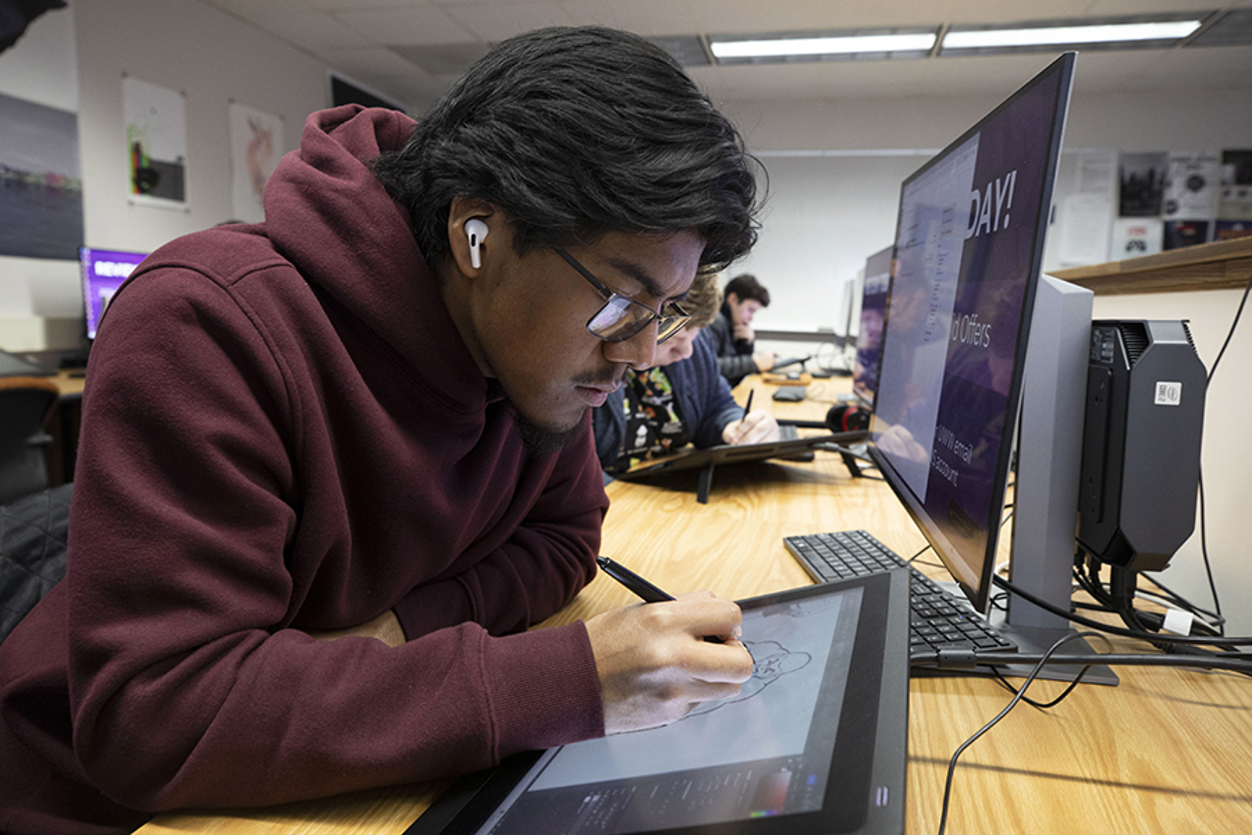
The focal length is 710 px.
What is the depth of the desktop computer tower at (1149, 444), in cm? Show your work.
Endpoints: (1151, 319), (1132, 570)
True size ~ 24.3 cm
Size in pixels = sqrt((1151 - 1132)**2 + (570 - 319)**2) = 252 px
Distance from the camera = focal length * true size / size in pixels = 710 * 24.3 / 252 = 68.5 cm
